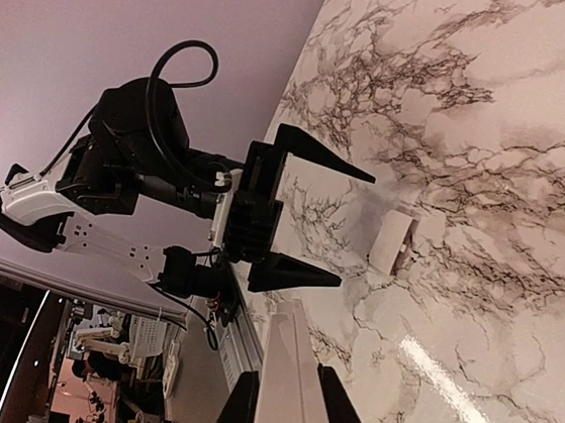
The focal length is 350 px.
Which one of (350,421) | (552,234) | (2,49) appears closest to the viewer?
(350,421)

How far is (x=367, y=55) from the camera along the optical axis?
443 mm

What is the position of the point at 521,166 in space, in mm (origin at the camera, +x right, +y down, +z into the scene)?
(168, -32, 204)

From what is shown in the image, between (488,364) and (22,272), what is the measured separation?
1.00m

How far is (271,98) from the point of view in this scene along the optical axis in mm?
786

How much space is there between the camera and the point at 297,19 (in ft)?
2.44

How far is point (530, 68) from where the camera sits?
20.6 cm

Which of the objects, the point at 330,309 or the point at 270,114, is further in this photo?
the point at 270,114

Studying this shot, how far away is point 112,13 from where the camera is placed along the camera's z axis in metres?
0.62

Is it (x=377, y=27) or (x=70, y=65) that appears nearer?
(x=377, y=27)

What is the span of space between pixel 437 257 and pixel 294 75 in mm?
562

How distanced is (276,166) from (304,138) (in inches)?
1.20

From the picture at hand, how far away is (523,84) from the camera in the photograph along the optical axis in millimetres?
212

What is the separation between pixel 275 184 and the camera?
27.4 centimetres

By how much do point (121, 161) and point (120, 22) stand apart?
560 mm

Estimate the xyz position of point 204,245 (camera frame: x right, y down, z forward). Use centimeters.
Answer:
(-19.7, 8.7, 86.5)

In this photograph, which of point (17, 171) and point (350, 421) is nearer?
point (350, 421)

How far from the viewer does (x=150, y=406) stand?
9.923 feet

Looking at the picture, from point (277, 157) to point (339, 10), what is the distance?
48.5 centimetres

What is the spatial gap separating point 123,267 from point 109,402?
3.66m

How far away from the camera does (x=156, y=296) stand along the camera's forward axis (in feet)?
2.88

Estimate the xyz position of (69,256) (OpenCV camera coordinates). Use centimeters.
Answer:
(-54.6, 11.7, 77.3)

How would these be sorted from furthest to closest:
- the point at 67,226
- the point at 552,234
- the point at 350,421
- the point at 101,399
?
the point at 101,399, the point at 67,226, the point at 552,234, the point at 350,421
